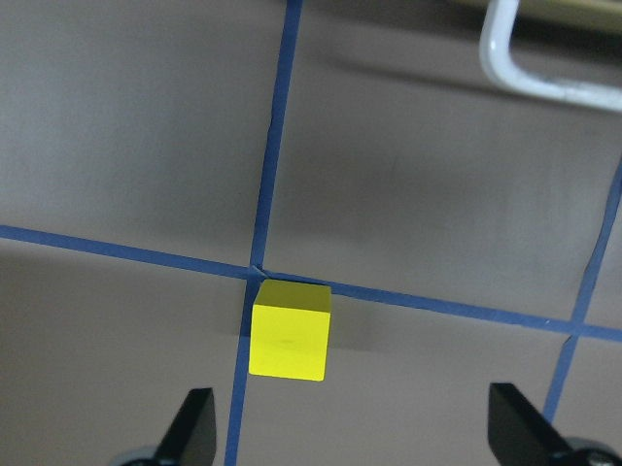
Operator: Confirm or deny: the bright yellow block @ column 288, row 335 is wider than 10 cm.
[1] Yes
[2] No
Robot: 2
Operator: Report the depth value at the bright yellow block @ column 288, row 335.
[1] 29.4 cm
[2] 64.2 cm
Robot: 1
